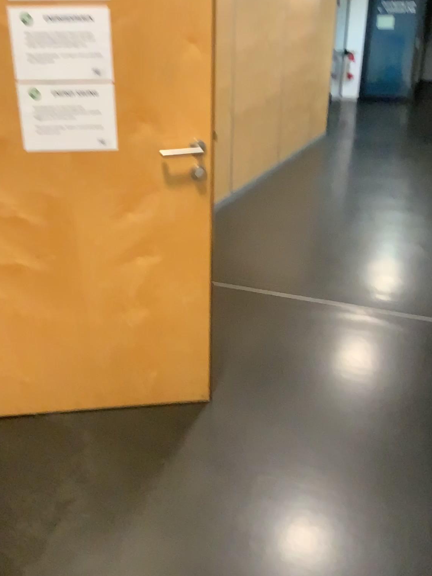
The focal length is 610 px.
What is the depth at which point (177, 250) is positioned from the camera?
7.13ft

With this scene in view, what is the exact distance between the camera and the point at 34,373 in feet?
7.61

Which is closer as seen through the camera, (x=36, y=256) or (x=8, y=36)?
(x=8, y=36)

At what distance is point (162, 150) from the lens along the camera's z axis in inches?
78.6

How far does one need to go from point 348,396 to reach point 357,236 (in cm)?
193

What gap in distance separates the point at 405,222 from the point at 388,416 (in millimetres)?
2481

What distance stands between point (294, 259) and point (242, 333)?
994 millimetres

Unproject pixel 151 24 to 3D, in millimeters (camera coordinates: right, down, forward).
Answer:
(-196, -797, 1814)

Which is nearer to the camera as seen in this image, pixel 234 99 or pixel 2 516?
pixel 2 516

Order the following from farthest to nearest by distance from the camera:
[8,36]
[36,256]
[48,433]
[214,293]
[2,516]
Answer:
[214,293] → [48,433] → [36,256] → [2,516] → [8,36]

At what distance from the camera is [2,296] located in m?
2.16

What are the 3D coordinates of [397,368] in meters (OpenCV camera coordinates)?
(0.78, 0.34, 2.65)

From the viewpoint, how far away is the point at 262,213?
461 cm

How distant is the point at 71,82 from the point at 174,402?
127 cm

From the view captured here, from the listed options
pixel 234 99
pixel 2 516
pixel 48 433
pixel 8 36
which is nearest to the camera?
pixel 8 36

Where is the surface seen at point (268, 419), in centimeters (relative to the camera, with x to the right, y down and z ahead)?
(20, 50, 234)

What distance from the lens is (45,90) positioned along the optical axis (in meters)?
1.86

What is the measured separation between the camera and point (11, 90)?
184cm

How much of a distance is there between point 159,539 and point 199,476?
285 mm

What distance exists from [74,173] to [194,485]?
1.11 m

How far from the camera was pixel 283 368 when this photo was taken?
2653 millimetres

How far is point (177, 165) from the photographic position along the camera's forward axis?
2020 mm

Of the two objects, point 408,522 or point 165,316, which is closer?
point 408,522
